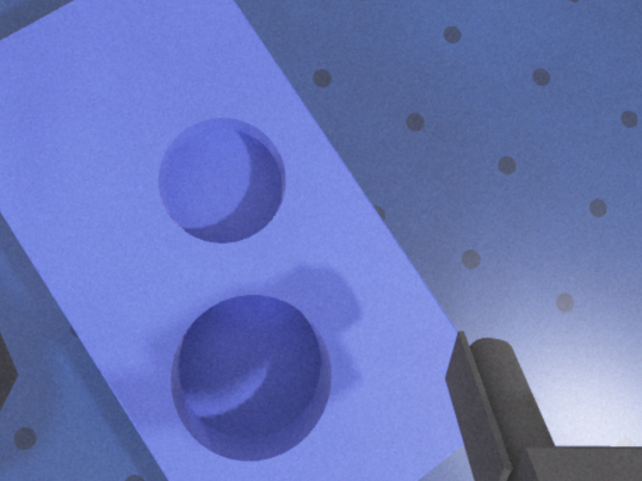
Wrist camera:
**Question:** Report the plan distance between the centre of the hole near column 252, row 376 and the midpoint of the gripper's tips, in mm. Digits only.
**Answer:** 11

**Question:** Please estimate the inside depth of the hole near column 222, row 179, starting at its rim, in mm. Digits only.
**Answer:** 11

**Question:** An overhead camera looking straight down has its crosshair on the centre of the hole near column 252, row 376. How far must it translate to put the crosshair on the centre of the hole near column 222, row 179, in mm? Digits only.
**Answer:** 48

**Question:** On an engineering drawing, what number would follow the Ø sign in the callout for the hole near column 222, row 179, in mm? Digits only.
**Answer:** 31

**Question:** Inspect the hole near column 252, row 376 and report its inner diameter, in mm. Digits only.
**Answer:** 38

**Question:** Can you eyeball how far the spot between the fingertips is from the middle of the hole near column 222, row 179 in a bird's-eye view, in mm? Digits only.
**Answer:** 38

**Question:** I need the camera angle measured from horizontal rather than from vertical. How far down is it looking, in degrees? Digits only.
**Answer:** 81

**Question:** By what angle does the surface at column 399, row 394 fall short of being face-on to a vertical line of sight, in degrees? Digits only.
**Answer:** 0

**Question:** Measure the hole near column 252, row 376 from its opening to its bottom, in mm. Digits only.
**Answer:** 17

